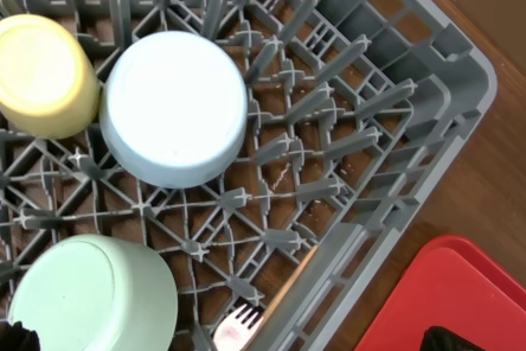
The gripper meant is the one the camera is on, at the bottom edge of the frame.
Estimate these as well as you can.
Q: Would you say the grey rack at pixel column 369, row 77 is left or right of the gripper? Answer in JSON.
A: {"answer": "right"}
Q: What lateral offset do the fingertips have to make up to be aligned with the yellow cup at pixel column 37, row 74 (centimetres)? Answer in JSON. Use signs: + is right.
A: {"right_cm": -11.0}
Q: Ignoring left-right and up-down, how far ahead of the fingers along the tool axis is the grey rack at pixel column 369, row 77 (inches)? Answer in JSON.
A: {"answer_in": 13.2}
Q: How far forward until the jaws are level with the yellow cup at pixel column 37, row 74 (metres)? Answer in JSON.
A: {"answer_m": 0.162}
